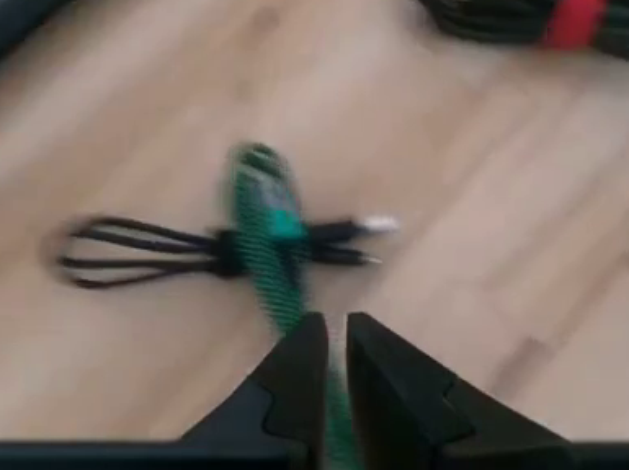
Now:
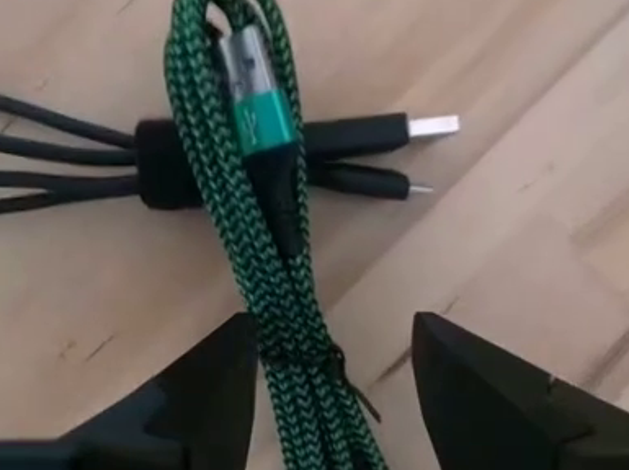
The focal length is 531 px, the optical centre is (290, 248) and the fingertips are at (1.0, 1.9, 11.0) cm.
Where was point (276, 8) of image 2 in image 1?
[288, 166]
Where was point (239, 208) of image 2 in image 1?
[269, 271]
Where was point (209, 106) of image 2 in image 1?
[254, 216]
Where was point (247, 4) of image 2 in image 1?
[270, 165]
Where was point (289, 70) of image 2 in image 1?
[297, 199]
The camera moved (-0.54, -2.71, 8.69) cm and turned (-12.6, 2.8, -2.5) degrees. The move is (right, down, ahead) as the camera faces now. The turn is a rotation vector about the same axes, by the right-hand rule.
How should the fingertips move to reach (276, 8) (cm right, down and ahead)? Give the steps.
Same point in image 1: (288, 166)
Lens distortion: small, but the point shifts too little to triangulate reliably
Estimated depth ≈ 10.9 cm
Right of the camera = (x − centre x) × depth ÷ focal length = (276 − 290) × 10.9 ÷ 531 = -0.3 cm
Down from the camera = (y − centre y) × depth ÷ focal length = (8 − 248) × 10.9 ÷ 531 = -4.9 cm
From the fingertips = (right, down, depth) − fingertips = (-0.3, -4.9, 10.9) − (1.0, 1.9, 11.0) = (-1.3, -6.8, -0.1) cm
Is that point where the fingertips would close? no
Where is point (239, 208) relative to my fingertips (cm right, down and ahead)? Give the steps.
Same point in image 1: (269, 271)
Lens distortion: small
Corrected for the turn = (269, 271) rotated by (12.6, -2.8, 2.5) degrees = (244, 152)
Parallax in y = 152 − 208 = -56 px
Pixels from centre = 152 − 248 = -96 px
Depth = (focal length × move down − pixels from centre × move ahead) ÷ parallax = (531 × (-2.71) − (-96) × 8.69) ÷ (-56) = (-1439.01 − (-834.24)) ÷ (-56) = -604.77 ÷ (-56) = 10.8 cm
Right of the camera = (x − centre x) × depth ÷ focal length = (239 − 290) × 10.8 ÷ 531 = -1.0 cm
Down from the camera = (y − centre y) × depth ÷ focal length = (208 − 248) × 10.8 ÷ 531 = -0.8 cm
From the fingertips = (right, down, depth) − fingertips = (-1.0, -0.8, 10.8) − (1.0, 1.9, 11.0) = (-2.0, -2.7, -0.2) cm
Is that point where the fingertips would close? no
